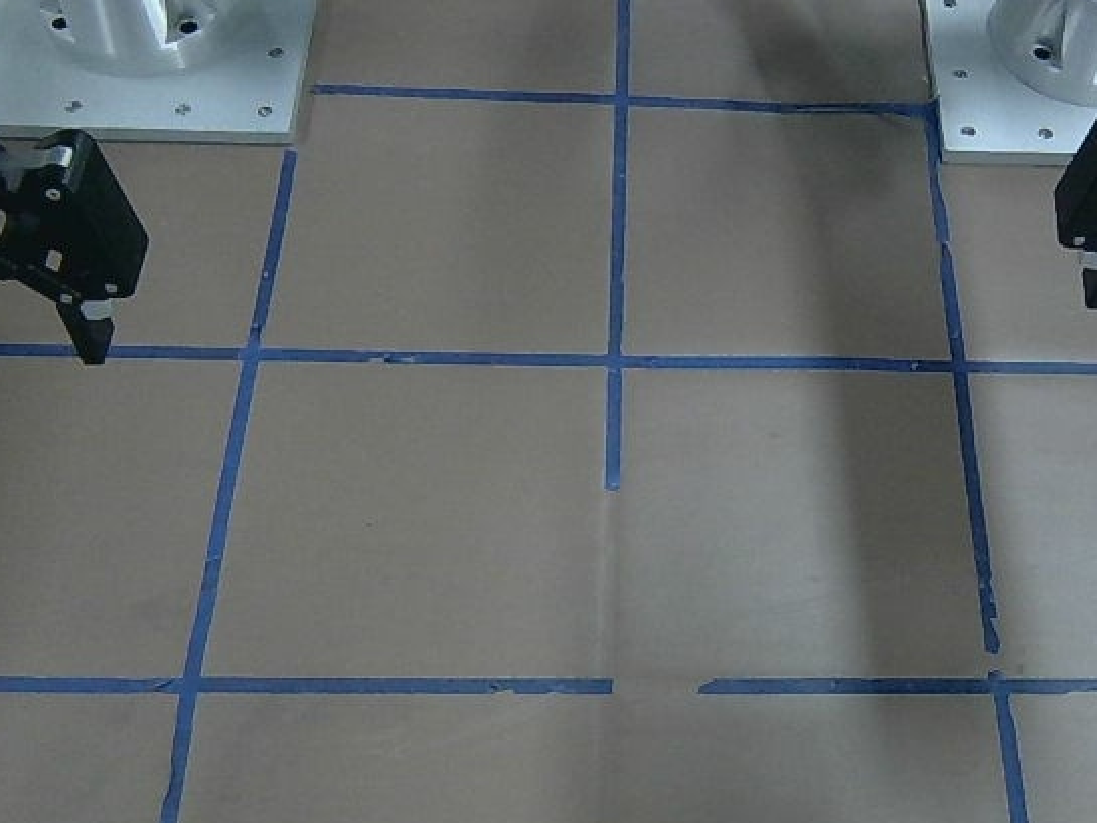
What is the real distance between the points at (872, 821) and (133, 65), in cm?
77.3
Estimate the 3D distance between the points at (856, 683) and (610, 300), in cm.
32.7
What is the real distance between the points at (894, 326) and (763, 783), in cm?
34.6
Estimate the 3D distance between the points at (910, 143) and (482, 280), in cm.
34.9
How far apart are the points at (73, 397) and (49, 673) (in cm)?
20.2
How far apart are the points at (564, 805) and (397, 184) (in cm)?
48.8
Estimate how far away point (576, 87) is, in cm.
109.6
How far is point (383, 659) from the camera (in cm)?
85.9
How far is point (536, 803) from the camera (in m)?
0.820
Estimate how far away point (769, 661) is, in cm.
86.6
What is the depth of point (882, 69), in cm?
112.5
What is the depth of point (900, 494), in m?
0.934
